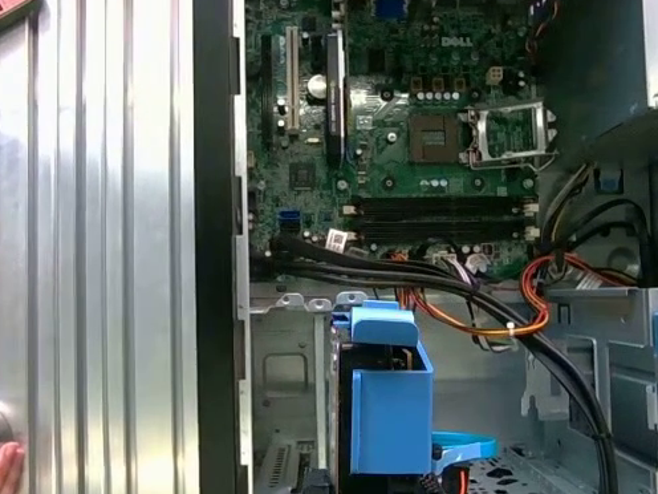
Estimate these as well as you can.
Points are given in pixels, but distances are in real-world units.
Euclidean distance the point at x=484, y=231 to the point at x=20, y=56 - 17 in
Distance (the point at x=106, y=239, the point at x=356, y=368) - 15 in
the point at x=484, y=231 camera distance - 17 in
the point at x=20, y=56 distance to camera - 18 in
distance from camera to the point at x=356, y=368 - 5 in
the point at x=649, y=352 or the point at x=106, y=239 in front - the point at x=649, y=352
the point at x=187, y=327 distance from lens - 17 in
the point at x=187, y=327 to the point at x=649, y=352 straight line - 13 in
